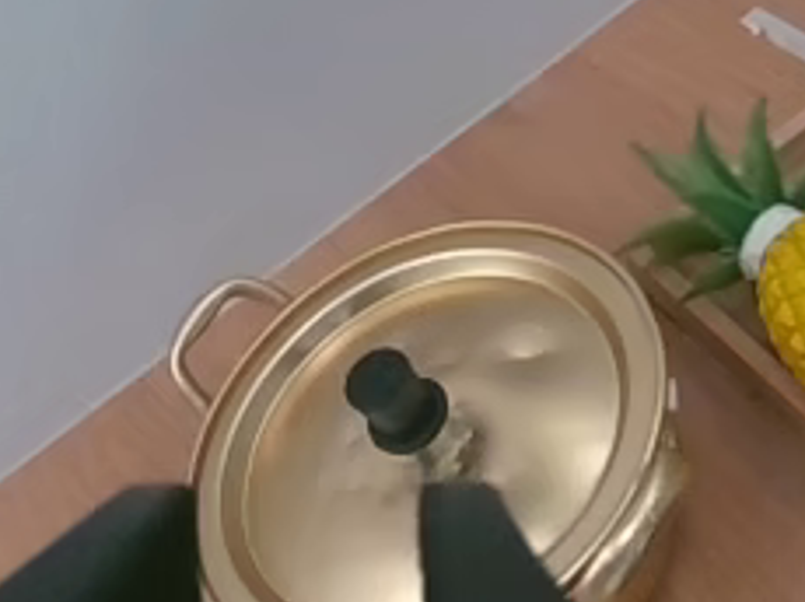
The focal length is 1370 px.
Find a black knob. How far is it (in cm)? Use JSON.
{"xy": [404, 404], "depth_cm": 41.7}
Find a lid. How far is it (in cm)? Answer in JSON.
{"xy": [488, 351], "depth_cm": 44.7}
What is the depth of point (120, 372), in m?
0.621
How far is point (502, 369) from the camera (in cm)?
43.9
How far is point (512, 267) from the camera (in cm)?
47.2
